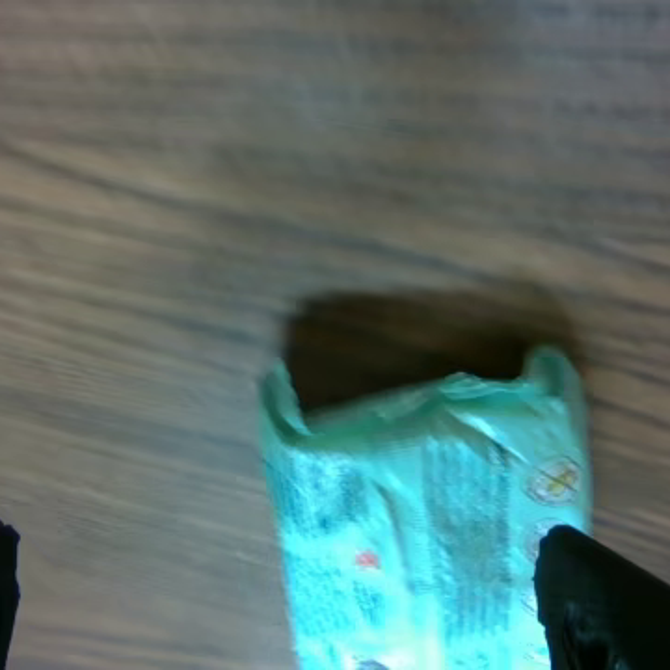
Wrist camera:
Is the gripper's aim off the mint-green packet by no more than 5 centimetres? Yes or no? Yes
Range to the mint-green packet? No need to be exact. Approximately 13 centimetres
